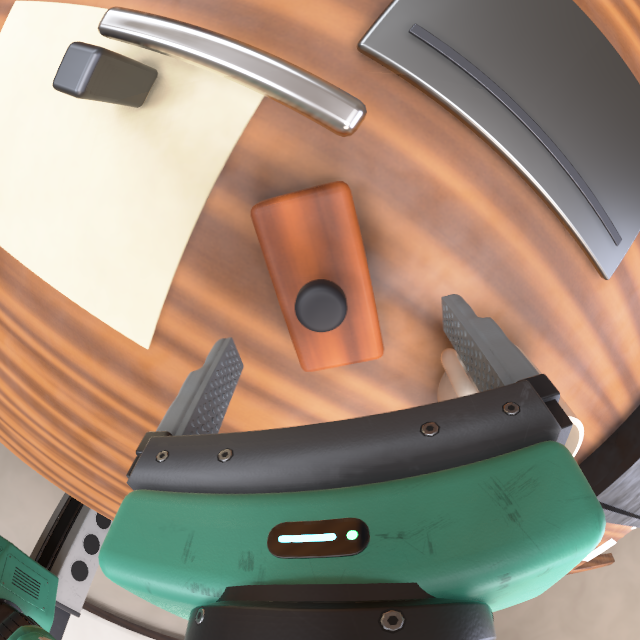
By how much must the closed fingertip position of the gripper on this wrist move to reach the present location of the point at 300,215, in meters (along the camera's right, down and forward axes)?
(-0.020, -0.065, 0.007)

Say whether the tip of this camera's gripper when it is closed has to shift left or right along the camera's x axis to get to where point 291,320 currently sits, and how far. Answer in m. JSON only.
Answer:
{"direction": "left", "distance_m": 0.027}

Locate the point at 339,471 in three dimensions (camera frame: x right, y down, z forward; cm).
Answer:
(0.4, 3.2, 6.3)

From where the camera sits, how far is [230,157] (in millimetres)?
178

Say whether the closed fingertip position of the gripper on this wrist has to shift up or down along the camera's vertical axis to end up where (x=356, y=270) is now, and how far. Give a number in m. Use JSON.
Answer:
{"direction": "up", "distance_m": 0.036}

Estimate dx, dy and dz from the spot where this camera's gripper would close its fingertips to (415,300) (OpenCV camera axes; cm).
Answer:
(5.8, -2.1, 5.3)

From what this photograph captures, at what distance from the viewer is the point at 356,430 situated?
2.85 inches

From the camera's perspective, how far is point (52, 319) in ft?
0.784

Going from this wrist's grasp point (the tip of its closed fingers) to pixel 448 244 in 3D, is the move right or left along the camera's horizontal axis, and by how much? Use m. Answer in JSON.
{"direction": "right", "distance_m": 0.077}

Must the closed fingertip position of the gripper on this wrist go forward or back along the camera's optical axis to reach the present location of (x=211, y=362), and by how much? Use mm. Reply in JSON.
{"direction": "back", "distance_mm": 18}

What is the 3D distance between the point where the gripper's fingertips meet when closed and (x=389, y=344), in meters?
0.084

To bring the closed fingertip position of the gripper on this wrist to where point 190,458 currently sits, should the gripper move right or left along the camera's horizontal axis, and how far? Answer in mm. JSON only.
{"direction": "left", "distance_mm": 43}

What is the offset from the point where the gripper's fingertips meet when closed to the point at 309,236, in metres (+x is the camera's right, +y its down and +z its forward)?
(-0.015, -0.054, 0.012)

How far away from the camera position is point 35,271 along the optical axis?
21.3 cm

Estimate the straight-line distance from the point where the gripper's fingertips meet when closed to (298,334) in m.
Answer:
0.048

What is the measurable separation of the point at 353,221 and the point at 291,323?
75mm

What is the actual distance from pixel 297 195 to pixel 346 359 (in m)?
0.111

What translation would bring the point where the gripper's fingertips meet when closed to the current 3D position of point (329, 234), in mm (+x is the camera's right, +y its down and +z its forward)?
(-4, -55, 11)

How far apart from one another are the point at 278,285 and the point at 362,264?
0.171ft

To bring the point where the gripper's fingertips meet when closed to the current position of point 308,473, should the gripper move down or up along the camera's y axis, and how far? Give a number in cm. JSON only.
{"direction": "down", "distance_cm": 2.6}
